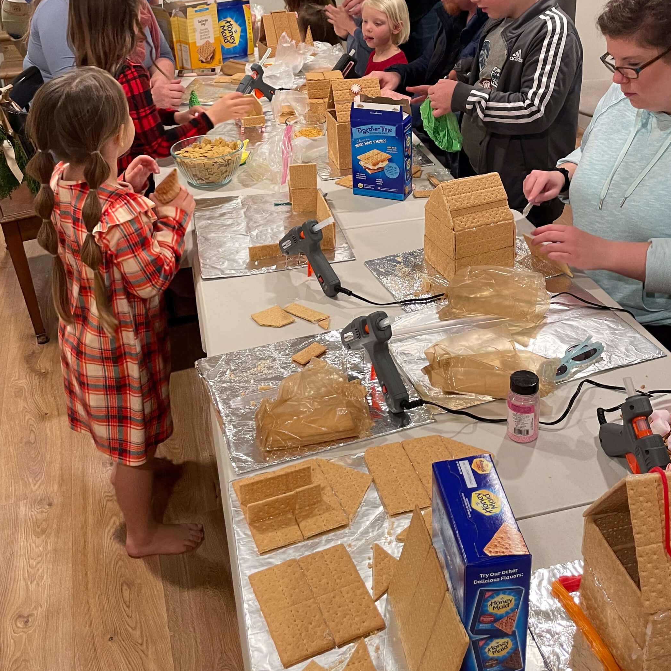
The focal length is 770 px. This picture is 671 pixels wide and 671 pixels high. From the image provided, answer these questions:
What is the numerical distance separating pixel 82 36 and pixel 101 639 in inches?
66.8

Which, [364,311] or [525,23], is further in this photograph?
[525,23]

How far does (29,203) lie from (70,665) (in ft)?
6.06

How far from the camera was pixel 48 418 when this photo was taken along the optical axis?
277cm

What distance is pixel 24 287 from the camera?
3109mm

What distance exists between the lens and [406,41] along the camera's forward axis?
3.64 m

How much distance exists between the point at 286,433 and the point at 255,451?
63 millimetres

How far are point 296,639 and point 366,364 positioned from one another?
2.09ft

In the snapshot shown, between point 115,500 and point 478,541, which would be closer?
point 478,541

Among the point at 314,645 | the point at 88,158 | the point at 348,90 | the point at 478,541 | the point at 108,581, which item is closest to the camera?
the point at 478,541

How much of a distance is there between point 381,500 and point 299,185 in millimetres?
1183

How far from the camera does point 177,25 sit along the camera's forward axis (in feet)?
12.1

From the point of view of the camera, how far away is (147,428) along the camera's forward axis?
1950mm

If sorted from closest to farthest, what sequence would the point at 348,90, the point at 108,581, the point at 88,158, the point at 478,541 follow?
the point at 478,541 < the point at 88,158 < the point at 108,581 < the point at 348,90

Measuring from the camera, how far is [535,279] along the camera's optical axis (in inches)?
66.3

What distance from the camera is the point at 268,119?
3058 millimetres

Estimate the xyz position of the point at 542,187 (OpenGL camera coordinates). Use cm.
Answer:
(55, 40, -202)

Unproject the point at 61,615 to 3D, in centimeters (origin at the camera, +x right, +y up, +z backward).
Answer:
(-71, -73, -205)

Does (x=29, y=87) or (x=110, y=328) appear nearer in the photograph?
(x=110, y=328)

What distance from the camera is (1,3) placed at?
603cm

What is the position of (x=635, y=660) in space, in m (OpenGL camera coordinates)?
(0.35, -0.37, -0.88)

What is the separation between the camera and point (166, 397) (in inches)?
79.5

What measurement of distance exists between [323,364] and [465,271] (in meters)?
0.47
